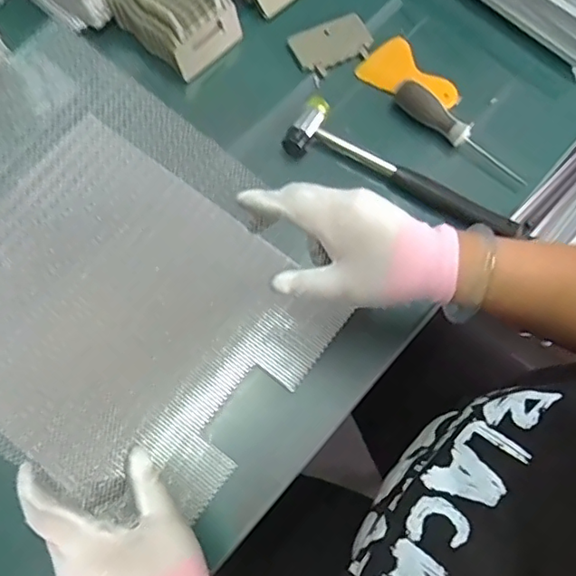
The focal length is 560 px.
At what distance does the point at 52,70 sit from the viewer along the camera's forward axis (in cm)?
44.2

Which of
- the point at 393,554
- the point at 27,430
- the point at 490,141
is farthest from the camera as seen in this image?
the point at 490,141

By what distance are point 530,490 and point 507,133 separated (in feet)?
1.787

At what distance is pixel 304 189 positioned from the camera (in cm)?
42.6

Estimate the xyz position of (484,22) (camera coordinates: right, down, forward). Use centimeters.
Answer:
(22.5, -30.4, 64.6)

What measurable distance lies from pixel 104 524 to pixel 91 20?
19.48 inches

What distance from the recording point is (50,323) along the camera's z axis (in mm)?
407

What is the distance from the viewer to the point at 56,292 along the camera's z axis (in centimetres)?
41.5

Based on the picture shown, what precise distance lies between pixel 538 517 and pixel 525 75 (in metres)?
0.541

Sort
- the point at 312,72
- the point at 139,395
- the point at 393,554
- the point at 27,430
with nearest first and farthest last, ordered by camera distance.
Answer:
the point at 393,554 → the point at 27,430 → the point at 139,395 → the point at 312,72

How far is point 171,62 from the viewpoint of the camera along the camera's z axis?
1.892 ft

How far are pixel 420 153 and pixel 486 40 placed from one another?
18.0 centimetres

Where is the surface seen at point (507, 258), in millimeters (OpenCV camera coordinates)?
(161, -22, 413)

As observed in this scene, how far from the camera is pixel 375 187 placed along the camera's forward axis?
57.7 centimetres

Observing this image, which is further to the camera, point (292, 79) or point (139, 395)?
point (292, 79)

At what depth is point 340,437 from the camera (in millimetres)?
1172

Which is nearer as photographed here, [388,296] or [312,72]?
[388,296]

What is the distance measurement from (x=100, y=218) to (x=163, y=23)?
0.244 meters

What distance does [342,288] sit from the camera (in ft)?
1.336

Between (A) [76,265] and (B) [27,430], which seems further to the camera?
(A) [76,265]

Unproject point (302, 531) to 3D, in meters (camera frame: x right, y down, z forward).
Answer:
(0.019, 0.304, 0.705)

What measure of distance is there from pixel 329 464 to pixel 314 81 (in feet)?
2.651

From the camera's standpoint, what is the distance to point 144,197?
44.3cm
